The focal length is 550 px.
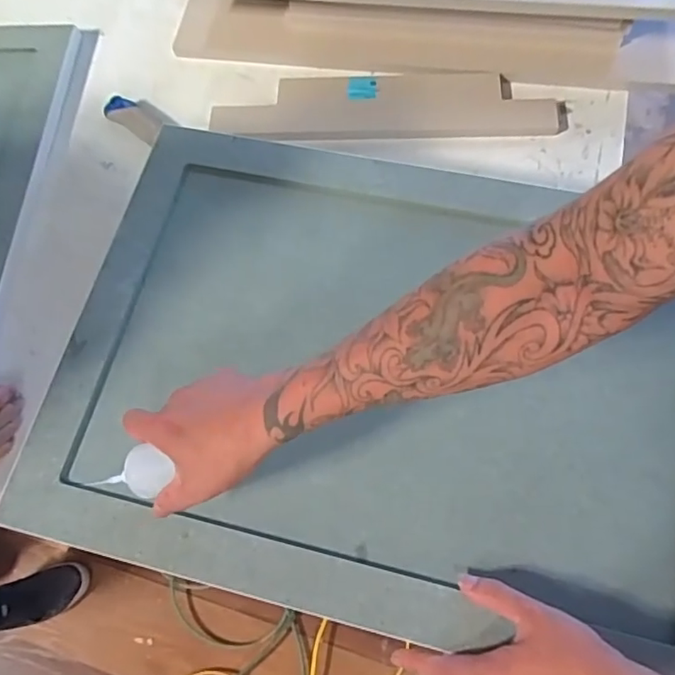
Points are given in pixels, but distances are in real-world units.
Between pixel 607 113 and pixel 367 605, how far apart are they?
2.397 ft

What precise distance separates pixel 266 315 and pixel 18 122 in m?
0.54

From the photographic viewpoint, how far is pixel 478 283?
338mm

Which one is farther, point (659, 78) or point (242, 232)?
point (659, 78)

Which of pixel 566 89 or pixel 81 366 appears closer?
pixel 81 366

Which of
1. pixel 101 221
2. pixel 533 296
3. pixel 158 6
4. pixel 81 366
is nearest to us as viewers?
pixel 533 296

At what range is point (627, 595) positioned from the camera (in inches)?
18.65

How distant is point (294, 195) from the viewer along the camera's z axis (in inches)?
24.70

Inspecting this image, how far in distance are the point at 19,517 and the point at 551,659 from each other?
0.48 meters

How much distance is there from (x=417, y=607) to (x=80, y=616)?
1121 mm

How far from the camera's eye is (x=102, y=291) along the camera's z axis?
59.8 cm

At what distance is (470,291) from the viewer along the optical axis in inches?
13.42

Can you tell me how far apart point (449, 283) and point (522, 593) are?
11.00 inches

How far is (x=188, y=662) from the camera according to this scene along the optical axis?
1239mm

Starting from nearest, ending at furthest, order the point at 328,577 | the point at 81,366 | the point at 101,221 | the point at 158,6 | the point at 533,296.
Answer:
the point at 533,296 < the point at 328,577 < the point at 81,366 < the point at 101,221 < the point at 158,6

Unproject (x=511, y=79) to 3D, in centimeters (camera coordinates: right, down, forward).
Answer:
(25.6, -37.9, 81.3)

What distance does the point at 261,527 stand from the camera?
0.51m

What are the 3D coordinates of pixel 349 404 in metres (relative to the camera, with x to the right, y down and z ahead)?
(0.008, 0.047, 0.391)

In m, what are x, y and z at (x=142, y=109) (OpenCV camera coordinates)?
(-0.285, -0.334, 0.808)

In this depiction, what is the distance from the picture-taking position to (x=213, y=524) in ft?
1.66

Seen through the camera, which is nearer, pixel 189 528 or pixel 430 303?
pixel 430 303

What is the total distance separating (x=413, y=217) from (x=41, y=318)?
499 millimetres

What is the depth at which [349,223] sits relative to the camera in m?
0.62
